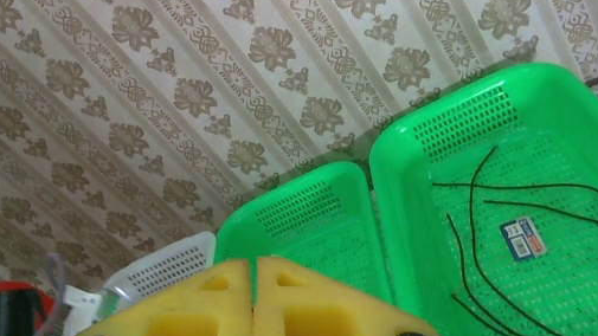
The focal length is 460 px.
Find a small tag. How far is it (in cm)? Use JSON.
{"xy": [525, 243], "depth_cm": 52.1}
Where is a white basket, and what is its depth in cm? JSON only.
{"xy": [186, 257], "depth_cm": 77.7}
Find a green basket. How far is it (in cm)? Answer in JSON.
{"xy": [315, 221], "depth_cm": 74.2}
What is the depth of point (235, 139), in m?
0.735
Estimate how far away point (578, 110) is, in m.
0.520
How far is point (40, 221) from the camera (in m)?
0.857
